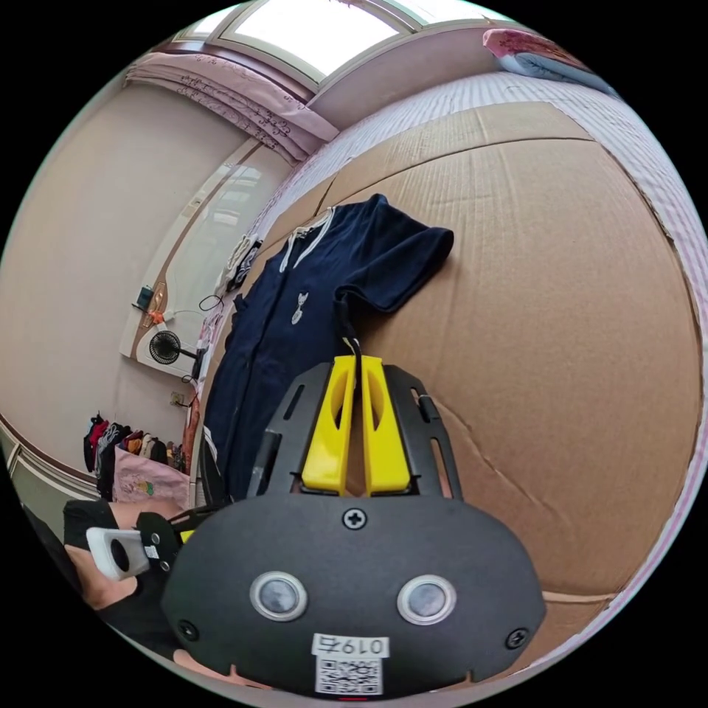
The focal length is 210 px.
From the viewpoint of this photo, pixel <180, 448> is 132.8 centimetres away.
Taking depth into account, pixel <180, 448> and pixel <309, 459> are 212.3 centimetres apart.
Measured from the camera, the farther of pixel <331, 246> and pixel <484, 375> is pixel <331, 246>.
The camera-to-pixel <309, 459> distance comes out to 6.5 centimetres.
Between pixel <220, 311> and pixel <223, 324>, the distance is 27.2 centimetres.
